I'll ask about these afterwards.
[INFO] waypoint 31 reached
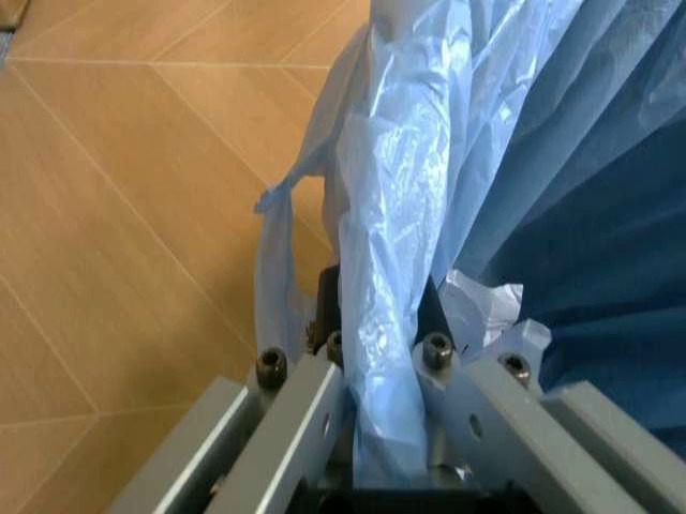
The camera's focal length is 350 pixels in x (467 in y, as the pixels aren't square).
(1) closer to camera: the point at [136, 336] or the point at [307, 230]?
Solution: The point at [136, 336].
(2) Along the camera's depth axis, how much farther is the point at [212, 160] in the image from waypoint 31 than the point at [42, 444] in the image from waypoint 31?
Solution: 15.0 cm.
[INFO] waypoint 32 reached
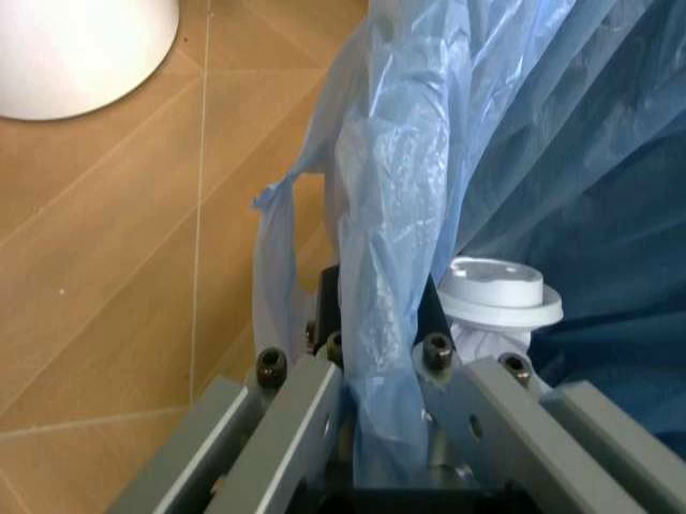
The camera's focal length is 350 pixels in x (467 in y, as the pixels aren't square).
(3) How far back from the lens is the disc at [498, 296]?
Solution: 20.9 cm.
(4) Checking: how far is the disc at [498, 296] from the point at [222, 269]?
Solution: 34.8 cm.
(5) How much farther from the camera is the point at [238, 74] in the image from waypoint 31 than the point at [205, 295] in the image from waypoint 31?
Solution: 15.0 cm.
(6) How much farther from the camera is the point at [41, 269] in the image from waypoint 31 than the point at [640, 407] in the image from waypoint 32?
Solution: 20.4 cm.
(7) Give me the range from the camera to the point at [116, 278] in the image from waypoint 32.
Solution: 43.4 cm.
